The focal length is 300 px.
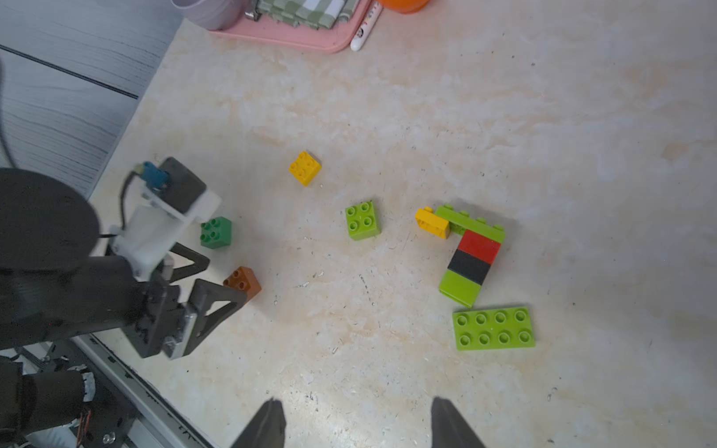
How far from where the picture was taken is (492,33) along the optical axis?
1.143 feet

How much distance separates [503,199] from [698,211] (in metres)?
0.143

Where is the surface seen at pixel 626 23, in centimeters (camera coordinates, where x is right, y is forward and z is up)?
(26.6, 30.2, 18.5)

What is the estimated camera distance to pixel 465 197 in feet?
1.004

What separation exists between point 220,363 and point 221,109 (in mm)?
344

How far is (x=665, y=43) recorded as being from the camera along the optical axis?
285mm

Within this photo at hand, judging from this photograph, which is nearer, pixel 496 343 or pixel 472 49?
pixel 496 343

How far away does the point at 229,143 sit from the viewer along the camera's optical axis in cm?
44.0

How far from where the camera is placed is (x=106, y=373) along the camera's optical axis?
386mm

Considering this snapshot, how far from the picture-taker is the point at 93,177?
559 mm

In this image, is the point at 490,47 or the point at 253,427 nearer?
the point at 253,427

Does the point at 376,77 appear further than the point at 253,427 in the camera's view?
Yes

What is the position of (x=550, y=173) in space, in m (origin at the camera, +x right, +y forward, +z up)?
(0.185, 0.286, 0.045)

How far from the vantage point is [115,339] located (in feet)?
1.338

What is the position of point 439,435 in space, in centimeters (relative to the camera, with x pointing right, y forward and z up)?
(2.2, 8.0, -5.5)

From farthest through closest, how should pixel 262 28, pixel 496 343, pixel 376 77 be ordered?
pixel 262 28
pixel 376 77
pixel 496 343

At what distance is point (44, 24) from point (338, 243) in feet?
1.904

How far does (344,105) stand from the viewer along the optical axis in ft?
1.281

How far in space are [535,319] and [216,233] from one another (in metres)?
0.359

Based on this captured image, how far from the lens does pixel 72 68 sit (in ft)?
1.675

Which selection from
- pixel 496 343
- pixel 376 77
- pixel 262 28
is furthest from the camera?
pixel 262 28

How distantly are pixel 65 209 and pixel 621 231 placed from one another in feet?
1.320

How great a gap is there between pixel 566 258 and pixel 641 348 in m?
0.080
